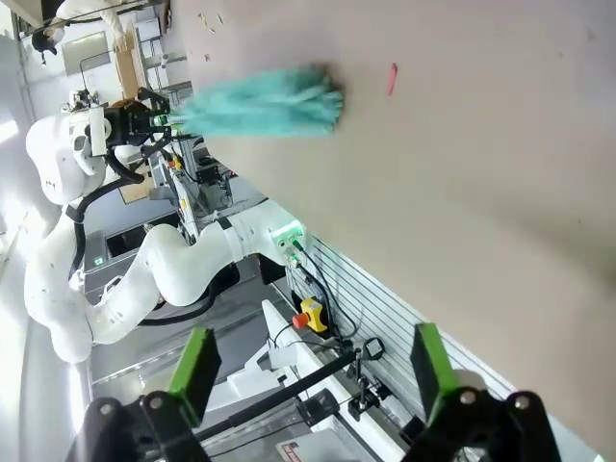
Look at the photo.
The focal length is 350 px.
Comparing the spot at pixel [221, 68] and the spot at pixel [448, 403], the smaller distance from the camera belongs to the spot at pixel [448, 403].
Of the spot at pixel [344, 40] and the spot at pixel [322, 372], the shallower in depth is the spot at pixel [344, 40].
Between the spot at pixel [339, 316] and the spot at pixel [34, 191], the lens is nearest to the spot at pixel [339, 316].
